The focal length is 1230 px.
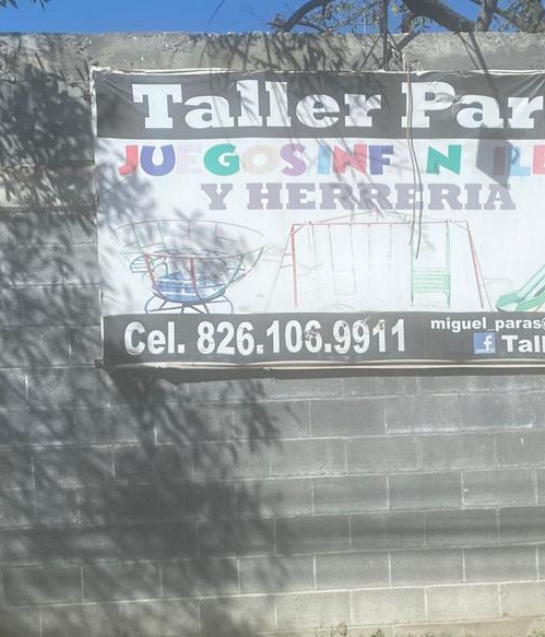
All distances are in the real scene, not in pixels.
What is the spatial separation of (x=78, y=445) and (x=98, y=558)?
2.11ft

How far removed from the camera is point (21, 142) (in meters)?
7.00

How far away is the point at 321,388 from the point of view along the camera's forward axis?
6997 mm

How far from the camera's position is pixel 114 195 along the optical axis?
6.97 metres

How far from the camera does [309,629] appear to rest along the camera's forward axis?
22.7 feet

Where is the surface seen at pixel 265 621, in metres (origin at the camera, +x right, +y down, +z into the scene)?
(-0.04, 1.71, 6.93)

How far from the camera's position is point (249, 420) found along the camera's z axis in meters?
6.96

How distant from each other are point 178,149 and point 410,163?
1319 millimetres

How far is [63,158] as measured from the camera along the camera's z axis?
6995 mm

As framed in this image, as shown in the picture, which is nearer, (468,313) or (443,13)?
(468,313)

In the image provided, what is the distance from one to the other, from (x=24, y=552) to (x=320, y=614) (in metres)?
1.69

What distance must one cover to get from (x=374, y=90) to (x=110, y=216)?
166 cm

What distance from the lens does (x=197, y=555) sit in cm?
692

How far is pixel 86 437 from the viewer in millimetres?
6923

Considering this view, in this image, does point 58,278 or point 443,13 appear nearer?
point 58,278

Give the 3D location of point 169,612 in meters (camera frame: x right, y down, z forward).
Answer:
(-0.57, 1.65, 6.90)

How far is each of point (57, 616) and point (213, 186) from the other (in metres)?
2.55

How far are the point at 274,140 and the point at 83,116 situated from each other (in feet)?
3.53

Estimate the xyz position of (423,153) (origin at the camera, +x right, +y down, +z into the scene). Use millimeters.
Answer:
(867, -947, 7092)

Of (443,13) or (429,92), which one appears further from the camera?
(443,13)

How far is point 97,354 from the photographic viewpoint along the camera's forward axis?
6.93 m
